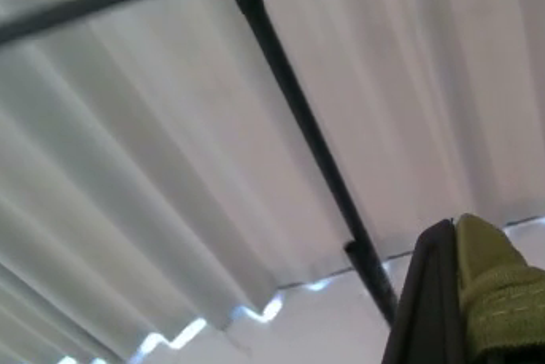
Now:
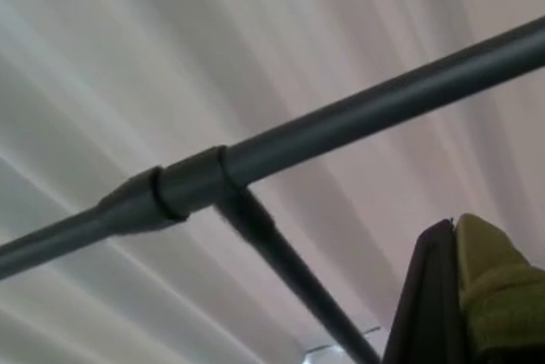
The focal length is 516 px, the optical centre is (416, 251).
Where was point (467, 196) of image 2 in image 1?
[435, 143]
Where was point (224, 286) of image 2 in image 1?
[211, 210]
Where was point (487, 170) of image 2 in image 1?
[452, 117]
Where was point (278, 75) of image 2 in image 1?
[279, 8]
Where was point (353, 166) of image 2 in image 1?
[336, 102]
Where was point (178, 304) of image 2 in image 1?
[168, 221]
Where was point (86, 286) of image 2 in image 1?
[87, 191]
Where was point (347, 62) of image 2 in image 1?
[338, 3]
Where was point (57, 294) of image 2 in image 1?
[60, 197]
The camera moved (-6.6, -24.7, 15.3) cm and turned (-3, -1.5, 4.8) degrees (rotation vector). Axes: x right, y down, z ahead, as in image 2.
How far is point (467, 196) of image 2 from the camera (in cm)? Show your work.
Match in image 1: (435, 143)
Lens distortion: small
Without the rotation = (435, 143) rotated by (3, 1.5, -4.8) degrees = (438, 113)
Shift in y = 113 − 196 = -83 px
Pixels from centre = 113 − 251 = -138 px
Depth = (focal length × move down − pixels from centre × move ahead) / shift = (516 × (-24.7) − (-138) × 15.3) / (-83) = (-12745.2 − (-2111.4)) / (-83) = -10633.8 / (-83) = 128.1 cm
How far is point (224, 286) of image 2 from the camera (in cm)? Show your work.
Match in image 1: (211, 210)
Lens distortion: small
Without the rotation = (211, 210) rotated by (3, 1.5, -4.8) degrees = (222, 200)
Shift in y = 200 − 286 = -86 px
Pixels from centre = 200 − 251 = -51 px
Depth = (focal length × move down − pixels from centre × move ahead) / shift = (516 × (-24.7) − (-51) × 15.3) / (-86) = (-12745.2 − (-780.3)) / (-86) = -11964.9 / (-86) = 139.1 cm
